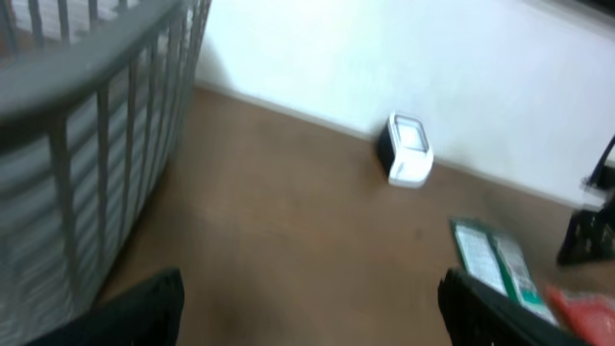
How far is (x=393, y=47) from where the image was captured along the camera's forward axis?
59.9 centimetres

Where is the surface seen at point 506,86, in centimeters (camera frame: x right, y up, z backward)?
(40.6, 17.8, -63.7)

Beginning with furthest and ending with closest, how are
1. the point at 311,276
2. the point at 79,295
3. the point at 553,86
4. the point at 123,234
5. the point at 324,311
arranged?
the point at 553,86 > the point at 311,276 > the point at 324,311 > the point at 123,234 > the point at 79,295

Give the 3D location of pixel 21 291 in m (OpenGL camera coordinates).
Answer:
(-0.151, -0.062, -0.162)

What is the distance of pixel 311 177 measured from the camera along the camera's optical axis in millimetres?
544

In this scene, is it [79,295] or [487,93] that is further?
[487,93]

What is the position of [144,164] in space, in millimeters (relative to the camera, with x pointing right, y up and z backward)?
(-155, 8, -292)

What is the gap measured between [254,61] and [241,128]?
14.8cm

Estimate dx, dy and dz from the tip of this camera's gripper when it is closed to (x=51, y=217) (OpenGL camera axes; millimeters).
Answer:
(-126, 12, -57)

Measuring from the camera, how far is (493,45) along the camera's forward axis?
58.9cm

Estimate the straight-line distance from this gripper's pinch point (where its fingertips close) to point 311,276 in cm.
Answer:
31.6

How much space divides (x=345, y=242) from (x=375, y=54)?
374 millimetres

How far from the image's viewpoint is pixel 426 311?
41.2cm

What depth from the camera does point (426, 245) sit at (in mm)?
509

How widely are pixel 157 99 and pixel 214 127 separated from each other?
30.8 cm

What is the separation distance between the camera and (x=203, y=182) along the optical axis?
45.7 centimetres

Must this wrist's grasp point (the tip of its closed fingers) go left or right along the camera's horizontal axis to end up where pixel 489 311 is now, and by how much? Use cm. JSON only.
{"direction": "right", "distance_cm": 4.1}

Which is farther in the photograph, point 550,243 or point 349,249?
point 550,243

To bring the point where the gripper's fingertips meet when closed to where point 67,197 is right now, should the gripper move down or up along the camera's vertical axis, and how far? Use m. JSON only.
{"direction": "up", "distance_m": 0.022}

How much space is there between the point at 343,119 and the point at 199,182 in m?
0.364

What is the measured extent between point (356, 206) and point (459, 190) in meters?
0.286

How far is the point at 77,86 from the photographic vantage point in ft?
0.355

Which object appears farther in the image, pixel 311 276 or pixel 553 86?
pixel 553 86

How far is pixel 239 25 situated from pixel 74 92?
1.782 ft

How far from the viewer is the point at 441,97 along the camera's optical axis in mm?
656

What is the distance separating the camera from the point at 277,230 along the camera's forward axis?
1.425 feet

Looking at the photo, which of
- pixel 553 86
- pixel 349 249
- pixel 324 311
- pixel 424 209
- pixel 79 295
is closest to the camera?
pixel 79 295
